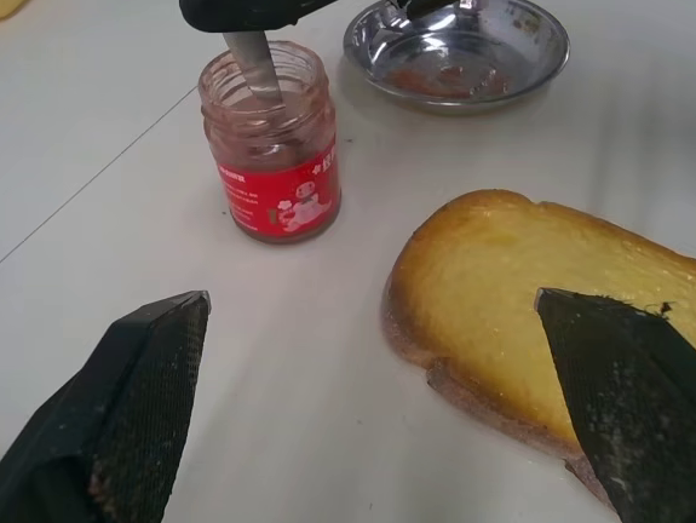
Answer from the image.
From the camera's viewpoint, the farther of the surface at (605, 407) and the surface at (268, 269) is the surface at (268, 269).
The camera is separated from the surface at (667, 442) by 7 centimetres.
The distance between the camera and the surface at (584, 142) comes out to 28 centimetres.
Along the camera's viewing axis, the surface at (358, 50) is 31 centimetres out.
The distance separating the surface at (268, 269) and the surface at (584, 142) is roughly 19 centimetres.
The surface at (667, 442) and the surface at (358, 50) are 30 centimetres apart.
The Euclidean distance from the surface at (605, 407) to the surface at (483, 246) measures 14 centimetres.
